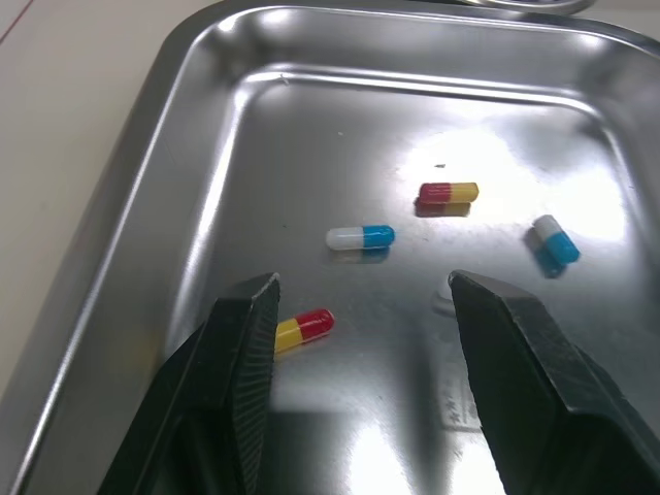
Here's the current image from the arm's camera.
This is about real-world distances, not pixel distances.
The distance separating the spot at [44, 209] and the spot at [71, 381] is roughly 0.070 metres.
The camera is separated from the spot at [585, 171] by 0.155 metres.
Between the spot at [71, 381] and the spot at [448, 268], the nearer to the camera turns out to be the spot at [71, 381].
